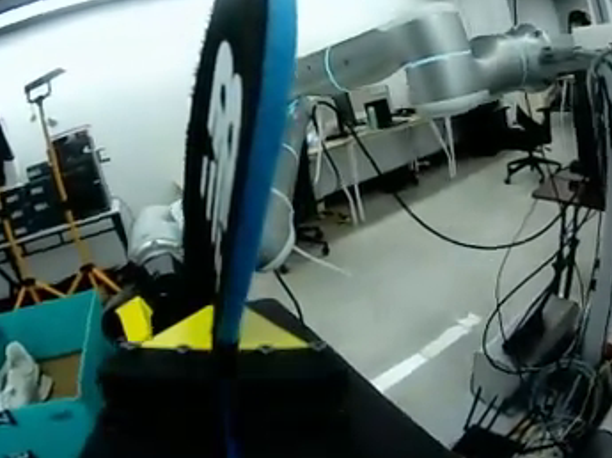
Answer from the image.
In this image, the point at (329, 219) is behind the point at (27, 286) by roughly 4.6 ft.
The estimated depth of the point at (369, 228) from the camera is 10.7 ft.
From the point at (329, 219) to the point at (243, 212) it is 11.8 ft.
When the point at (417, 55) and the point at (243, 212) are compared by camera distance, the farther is the point at (417, 55).
